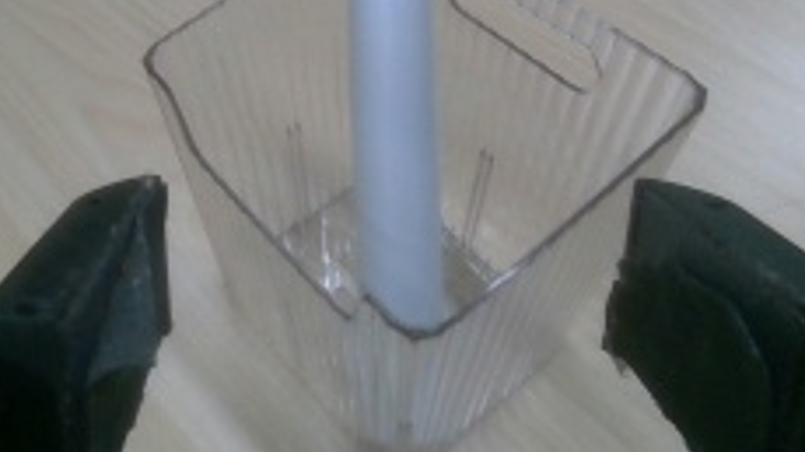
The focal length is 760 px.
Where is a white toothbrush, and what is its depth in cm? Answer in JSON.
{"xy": [393, 106], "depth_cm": 20.5}
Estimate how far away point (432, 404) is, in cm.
18.0
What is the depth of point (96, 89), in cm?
34.6
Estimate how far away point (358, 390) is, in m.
0.198
